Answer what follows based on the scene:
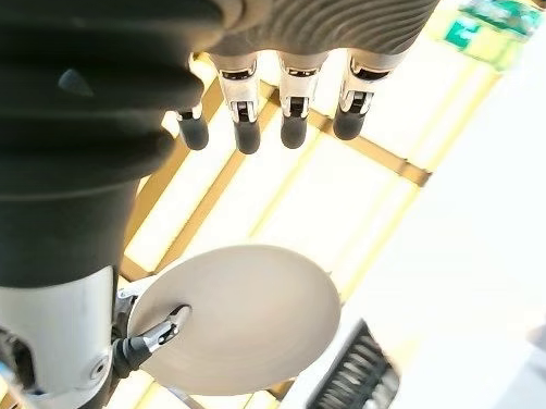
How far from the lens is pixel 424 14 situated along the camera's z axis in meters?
0.098

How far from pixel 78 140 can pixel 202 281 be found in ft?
1.016

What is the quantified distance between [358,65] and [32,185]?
0.108 metres

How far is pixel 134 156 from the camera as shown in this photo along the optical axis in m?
0.065

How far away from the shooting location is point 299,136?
8.31 inches

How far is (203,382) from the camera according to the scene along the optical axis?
1.245 feet

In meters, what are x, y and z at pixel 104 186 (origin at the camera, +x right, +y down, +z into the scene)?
(-0.034, -0.004, 0.067)

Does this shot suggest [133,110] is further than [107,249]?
No

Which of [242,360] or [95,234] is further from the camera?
[242,360]

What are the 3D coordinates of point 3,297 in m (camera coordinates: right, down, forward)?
(-0.080, 0.027, 0.094)

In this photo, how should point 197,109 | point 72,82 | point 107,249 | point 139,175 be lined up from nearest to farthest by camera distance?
point 72,82
point 139,175
point 107,249
point 197,109

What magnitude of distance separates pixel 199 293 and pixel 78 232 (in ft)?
0.941

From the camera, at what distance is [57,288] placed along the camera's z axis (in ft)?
0.317

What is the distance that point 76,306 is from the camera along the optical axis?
0.108m

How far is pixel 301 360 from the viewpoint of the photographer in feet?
1.288

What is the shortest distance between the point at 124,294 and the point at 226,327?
124 millimetres

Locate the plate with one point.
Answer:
(243,317)

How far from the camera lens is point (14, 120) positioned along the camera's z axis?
5.0cm
